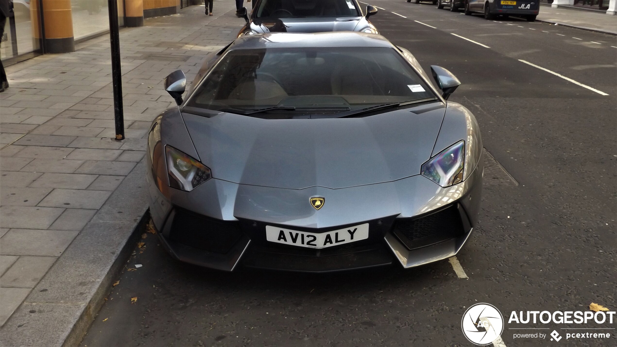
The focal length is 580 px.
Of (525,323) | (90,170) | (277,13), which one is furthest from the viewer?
(277,13)

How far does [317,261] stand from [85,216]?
1874 mm

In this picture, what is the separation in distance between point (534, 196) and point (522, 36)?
14.3 meters

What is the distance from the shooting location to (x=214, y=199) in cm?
304

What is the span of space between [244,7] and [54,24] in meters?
3.77

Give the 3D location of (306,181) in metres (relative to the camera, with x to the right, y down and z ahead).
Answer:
(-0.01, 0.04, 3.05)

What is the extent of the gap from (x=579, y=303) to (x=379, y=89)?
1.81m

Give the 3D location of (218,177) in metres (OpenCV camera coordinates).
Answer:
(-0.48, 0.02, 3.12)

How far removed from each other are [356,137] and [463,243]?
839mm

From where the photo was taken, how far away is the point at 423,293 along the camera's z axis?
10.5 feet

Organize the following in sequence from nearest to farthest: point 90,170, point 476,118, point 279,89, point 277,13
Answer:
point 279,89 < point 90,170 < point 476,118 < point 277,13

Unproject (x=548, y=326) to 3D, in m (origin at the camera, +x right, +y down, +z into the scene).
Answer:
(1.19, 0.76, 2.90)

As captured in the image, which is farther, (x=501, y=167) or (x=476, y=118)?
(x=476, y=118)

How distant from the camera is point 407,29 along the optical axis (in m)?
19.6

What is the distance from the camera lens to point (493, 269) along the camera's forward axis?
3492 mm

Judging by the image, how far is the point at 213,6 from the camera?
1142 inches

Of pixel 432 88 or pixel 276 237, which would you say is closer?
pixel 276 237

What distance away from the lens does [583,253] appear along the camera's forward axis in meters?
3.70

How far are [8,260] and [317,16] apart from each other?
6603 mm

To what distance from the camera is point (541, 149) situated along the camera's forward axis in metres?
5.95

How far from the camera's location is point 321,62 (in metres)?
4.18

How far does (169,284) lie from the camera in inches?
131

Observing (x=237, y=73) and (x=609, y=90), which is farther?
(x=609, y=90)
